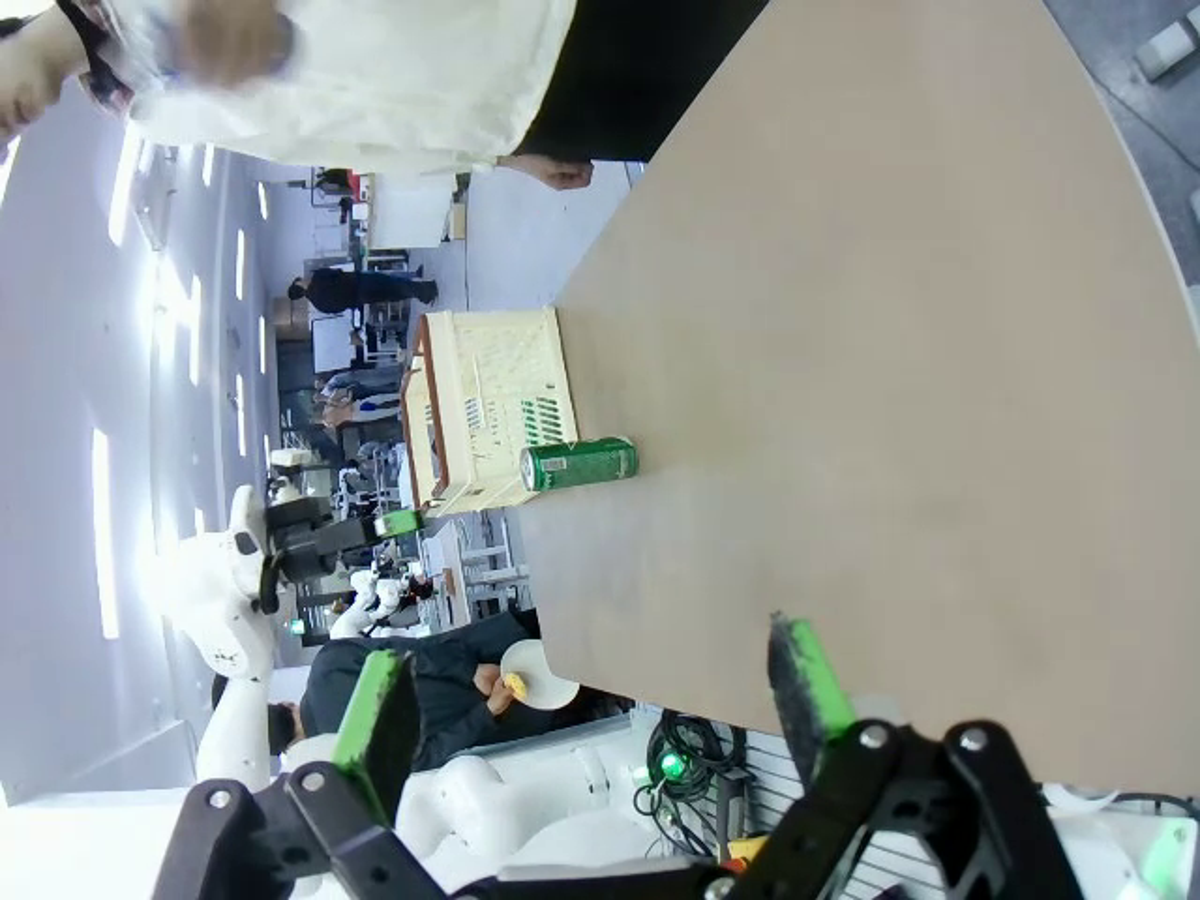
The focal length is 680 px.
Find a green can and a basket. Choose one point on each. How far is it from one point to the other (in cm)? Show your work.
Green can: pixel (552, 467), depth ≈ 70.7 cm
Basket: pixel (484, 394), depth ≈ 83.7 cm
Difference in the image plane ≈ 12.9 cm
Depth difference = 83.7 - 70.7 = 13.0 cm
Total distance = sqrt(difference in the image plane^2 + depth difference^2) = sqrt(12.9^2 + 13.0^2) = 18.3 cm
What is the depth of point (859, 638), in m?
0.419
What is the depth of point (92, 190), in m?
2.363
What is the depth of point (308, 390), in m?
4.532
